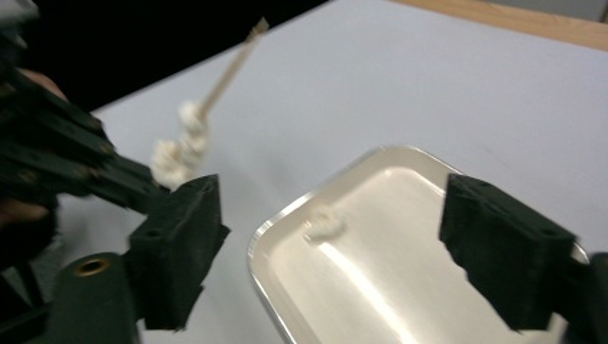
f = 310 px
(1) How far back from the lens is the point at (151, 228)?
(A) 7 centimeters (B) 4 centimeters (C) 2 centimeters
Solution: (A)
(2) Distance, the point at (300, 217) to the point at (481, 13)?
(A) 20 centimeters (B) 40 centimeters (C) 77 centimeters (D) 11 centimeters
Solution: (B)
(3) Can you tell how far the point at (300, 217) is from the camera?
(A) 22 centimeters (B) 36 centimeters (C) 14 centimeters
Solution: (A)
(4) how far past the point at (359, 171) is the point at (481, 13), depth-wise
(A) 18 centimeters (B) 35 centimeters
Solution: (A)
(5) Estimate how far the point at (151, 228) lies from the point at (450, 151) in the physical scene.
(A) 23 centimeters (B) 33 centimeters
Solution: (A)
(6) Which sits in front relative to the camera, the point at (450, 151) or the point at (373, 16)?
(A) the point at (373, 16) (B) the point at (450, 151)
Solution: (B)
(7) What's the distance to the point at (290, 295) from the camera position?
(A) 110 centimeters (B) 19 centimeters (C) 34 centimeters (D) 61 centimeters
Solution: (B)
